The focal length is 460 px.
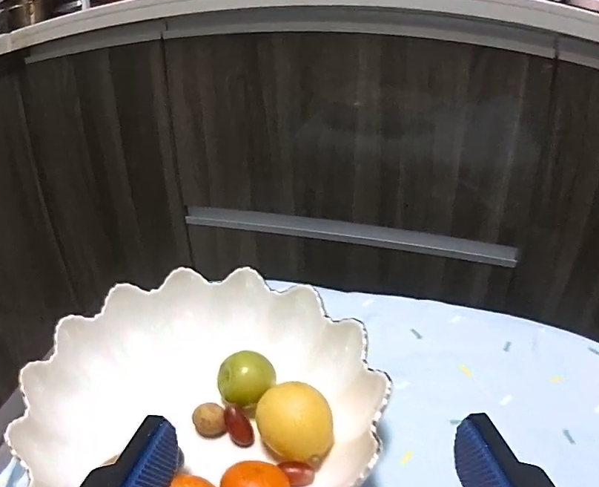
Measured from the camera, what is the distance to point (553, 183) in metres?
0.60

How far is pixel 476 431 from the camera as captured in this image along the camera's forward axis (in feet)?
0.31

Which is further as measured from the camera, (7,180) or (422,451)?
(7,180)

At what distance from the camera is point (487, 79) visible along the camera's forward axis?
56.7cm

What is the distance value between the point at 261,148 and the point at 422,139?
25.4cm

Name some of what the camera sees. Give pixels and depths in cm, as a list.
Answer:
- light blue cloth (494, 394): 36.8 cm
- yellow lemon (294, 420): 29.8 cm
- white scalloped bowl (131, 335): 39.5 cm
- green apple (246, 376): 34.0 cm

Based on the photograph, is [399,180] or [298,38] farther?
[399,180]

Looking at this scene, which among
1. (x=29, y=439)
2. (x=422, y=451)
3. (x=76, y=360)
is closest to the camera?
(x=29, y=439)

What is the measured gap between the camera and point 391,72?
0.60 metres

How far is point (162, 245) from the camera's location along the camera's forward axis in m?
0.89

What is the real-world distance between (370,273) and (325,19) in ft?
1.39

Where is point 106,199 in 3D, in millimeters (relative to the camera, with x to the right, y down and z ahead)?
(-393, -97, 874)

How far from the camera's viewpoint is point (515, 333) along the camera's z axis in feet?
1.42

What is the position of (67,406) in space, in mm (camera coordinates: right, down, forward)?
(-192, 128, 323)

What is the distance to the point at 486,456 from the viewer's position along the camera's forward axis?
0.09 metres

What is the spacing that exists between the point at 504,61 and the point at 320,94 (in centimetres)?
26.9

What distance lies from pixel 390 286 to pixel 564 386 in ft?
1.41

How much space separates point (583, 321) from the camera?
2.270 feet
